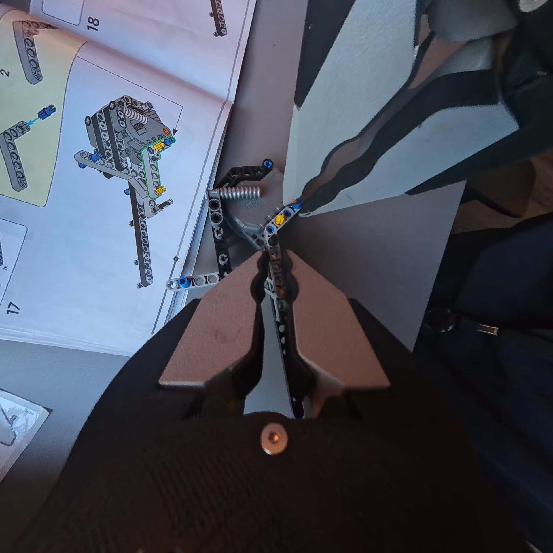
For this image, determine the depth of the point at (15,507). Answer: I'd estimate 14.1 centimetres.
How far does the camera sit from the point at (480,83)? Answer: It's roughly 7.2 centimetres from the lens.
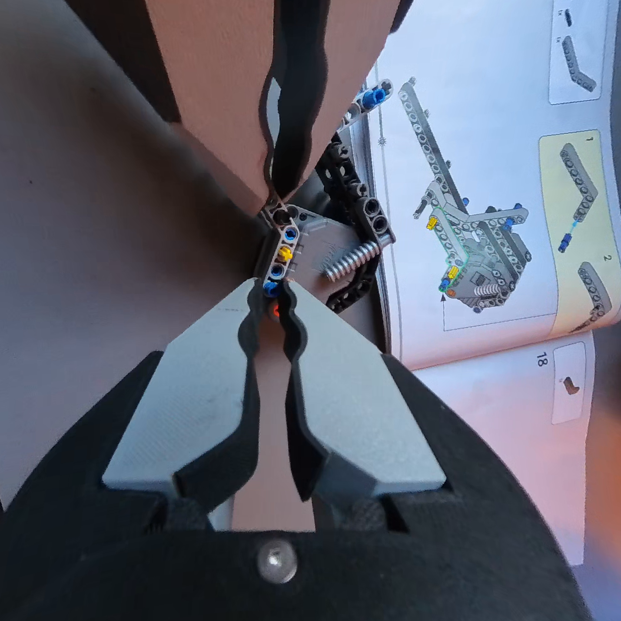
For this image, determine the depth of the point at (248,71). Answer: I'd estimate 7.8 centimetres.
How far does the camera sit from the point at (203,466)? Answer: It's roughly 6.4 centimetres from the lens.
